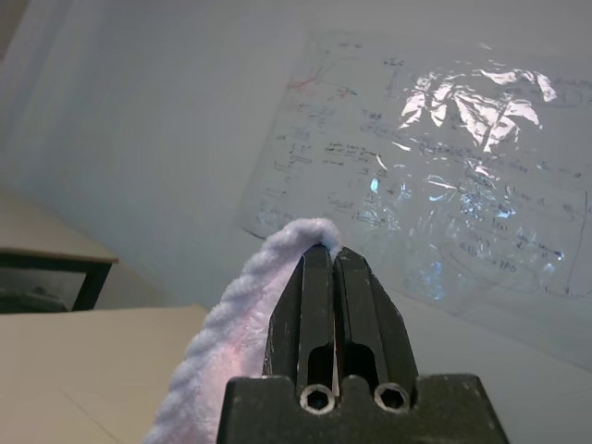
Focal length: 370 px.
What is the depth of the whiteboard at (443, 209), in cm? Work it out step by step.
Real size ~ 80.6 cm
Endpoints: (411, 297), (504, 50)
Size in pixels = sqrt((504 - 411)**2 + (297 - 50)**2) = 264 px
Depth = focal length * real size / size in pixels = 370 * 80.6 / 264 = 113.0 cm
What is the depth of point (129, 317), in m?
0.855
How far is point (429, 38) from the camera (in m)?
1.206
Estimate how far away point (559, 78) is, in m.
1.029
